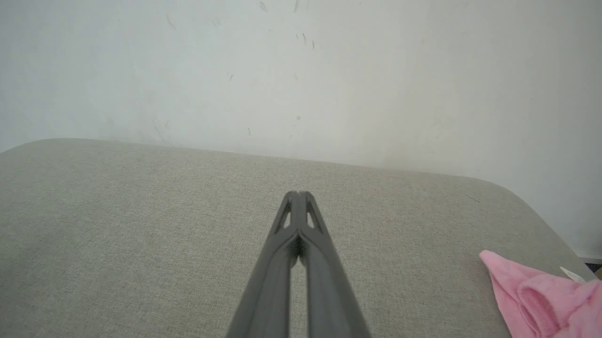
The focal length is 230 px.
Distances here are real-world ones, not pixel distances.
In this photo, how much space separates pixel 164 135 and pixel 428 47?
2.151ft

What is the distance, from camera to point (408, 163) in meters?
0.557

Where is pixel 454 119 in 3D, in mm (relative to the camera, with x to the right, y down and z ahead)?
(327, -103, 482)

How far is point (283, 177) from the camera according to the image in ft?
1.266

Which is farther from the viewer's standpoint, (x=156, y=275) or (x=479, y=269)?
(x=479, y=269)

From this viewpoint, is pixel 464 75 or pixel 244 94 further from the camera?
pixel 244 94

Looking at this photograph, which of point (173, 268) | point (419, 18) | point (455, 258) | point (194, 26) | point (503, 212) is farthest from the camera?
point (194, 26)

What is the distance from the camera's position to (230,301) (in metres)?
0.208

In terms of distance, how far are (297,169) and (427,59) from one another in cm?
31.9

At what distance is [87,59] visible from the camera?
1.776 ft

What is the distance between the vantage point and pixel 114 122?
636 millimetres

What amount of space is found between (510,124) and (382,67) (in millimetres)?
296

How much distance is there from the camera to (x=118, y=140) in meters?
0.668

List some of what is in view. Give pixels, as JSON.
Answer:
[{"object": "small white tag", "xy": [572, 273]}]

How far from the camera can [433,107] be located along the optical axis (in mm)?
475

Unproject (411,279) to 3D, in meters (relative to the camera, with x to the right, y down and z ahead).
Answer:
(0.115, 0.115, 0.235)

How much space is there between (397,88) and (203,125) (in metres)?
0.464

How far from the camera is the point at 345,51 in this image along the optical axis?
0.443 metres
